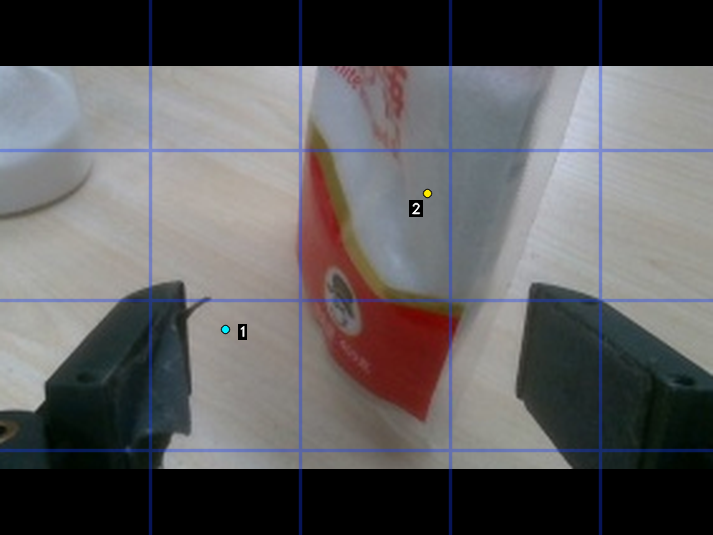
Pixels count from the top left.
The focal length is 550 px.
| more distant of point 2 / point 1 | point 1 |
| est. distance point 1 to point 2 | 4.3 inches |
